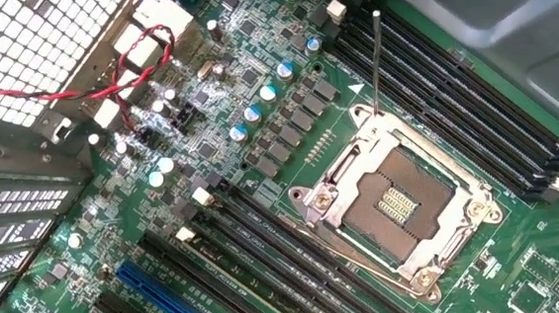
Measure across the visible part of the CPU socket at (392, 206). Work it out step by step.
Physical size ≈ 8.4 cm
Endpoints: (333, 162), (456, 254)
Size in pixels = √((456 - 333)² + (254 - 162)²) = 154 px
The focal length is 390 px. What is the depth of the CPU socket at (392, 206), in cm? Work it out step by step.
Depth = focal length × physical size / size in pixels = 390 × 8.4 / 154 = 21.3 cm
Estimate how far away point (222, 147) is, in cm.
21.6
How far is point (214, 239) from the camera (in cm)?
21.4
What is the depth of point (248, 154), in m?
0.215
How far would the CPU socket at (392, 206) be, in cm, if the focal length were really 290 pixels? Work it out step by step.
Depth = focal length × physical size / size in pixels = 290 × 8.4 / 154 = 15.8 cm
